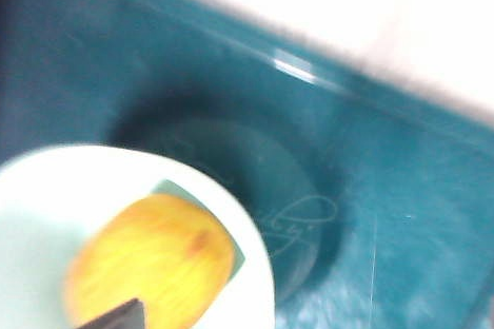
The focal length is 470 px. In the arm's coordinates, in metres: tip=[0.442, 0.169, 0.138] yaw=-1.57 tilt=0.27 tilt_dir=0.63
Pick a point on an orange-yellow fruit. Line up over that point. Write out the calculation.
Orange-yellow fruit: at (165, 252)
Where the gripper would land: (352, 234)
Offset right in the picture ~ -0.066 m
Offset up in the picture ~ 0.000 m
Picture right, in the arm's axes = (cos(yaw), sin(yaw)) = (cos(-1.57), sin(-1.57)) = (0.001, -1.000)
Picture up, in the arm's axes = (-sin(yaw), cos(yaw)) = (1.000, 0.001)
Move = offset right * picture right + offset up * picture up = -0.066 * (0.001, -1.000) + 0.000 * (1.000, 0.001) = (0.000, 0.066) m
Goal = tip + move = (0.442, 0.169) + (0.000, 0.066) = (0.442, 0.235) m
Distance to move = sqrt(0.000**2 + 0.066**2) = 0.066 m
Lined up already (within 0.02 m)? 0.066 >= 0.02, so no
